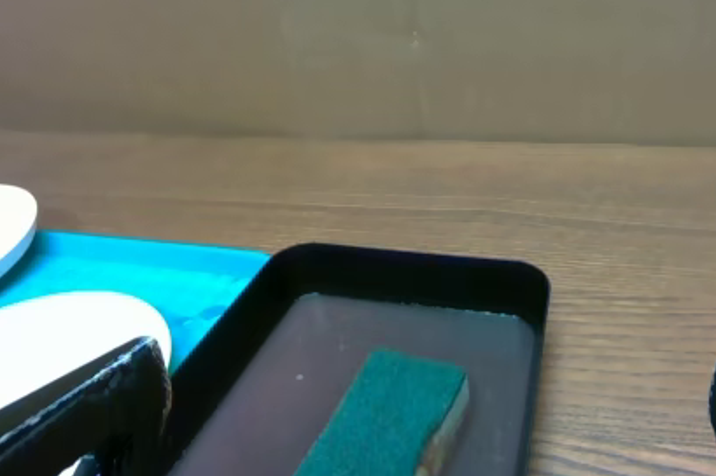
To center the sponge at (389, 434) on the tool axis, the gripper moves 2.3 centimetres to the left and 15.7 centimetres down.
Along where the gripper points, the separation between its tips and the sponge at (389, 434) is 11.7 centimetres.
